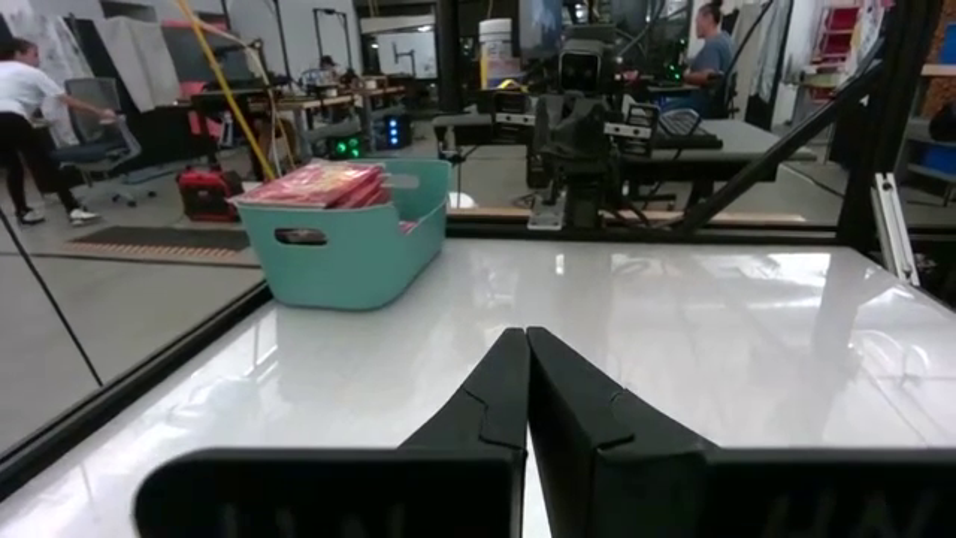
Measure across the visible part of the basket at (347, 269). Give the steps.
Physical span ≈ 23.9 cm
Opposite edges: (263, 270), (446, 209)
Span in the image = √((446 − 263)² + (270 − 209)²) = 193 px
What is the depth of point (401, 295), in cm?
56.8
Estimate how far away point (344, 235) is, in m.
0.48
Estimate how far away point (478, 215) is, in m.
0.80
